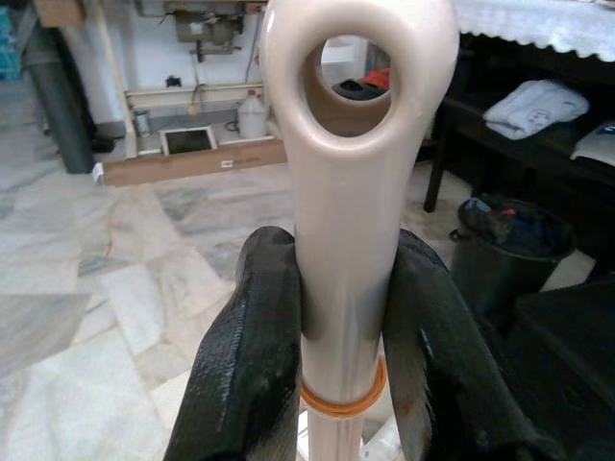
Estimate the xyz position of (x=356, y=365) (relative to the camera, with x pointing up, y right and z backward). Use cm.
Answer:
(-3.3, 1.1, -9.6)

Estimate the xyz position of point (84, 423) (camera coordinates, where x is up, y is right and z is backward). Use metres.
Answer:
(-0.413, -0.477, -0.835)

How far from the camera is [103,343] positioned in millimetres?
990

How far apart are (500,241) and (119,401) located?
0.955m

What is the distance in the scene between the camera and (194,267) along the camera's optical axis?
123.1cm

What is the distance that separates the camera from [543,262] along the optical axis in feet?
2.914

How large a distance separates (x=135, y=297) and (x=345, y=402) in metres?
1.141

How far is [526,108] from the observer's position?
104.3cm

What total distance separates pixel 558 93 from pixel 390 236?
4.042ft

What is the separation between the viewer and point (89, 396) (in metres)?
0.881

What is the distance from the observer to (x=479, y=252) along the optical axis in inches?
37.53

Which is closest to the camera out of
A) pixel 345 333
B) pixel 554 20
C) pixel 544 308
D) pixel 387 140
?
pixel 387 140

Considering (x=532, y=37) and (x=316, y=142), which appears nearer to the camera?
(x=316, y=142)

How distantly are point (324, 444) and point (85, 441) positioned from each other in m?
0.904

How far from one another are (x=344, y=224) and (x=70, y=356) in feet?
3.640

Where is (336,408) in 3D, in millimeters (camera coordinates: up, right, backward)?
(-48, 7, -105)

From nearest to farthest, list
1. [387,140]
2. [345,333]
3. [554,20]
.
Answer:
[387,140] < [345,333] < [554,20]

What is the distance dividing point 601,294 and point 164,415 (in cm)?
98.0

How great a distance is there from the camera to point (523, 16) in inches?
42.28

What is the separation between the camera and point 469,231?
0.975m

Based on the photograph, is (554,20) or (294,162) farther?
(554,20)

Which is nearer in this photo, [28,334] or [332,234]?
[332,234]

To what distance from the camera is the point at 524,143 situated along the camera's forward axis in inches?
41.27
